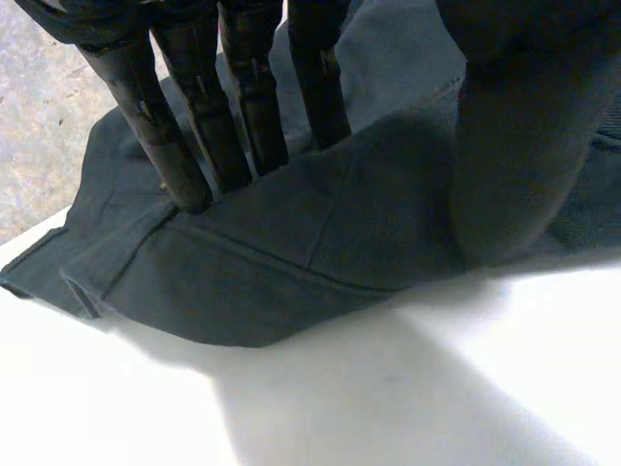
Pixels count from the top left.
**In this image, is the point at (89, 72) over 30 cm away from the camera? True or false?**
True.

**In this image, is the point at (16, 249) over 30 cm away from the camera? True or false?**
True.

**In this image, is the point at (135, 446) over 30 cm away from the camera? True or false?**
False.

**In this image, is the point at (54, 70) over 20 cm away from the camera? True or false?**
True.

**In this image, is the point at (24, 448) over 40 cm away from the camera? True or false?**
False.

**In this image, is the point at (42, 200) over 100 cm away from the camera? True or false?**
False.

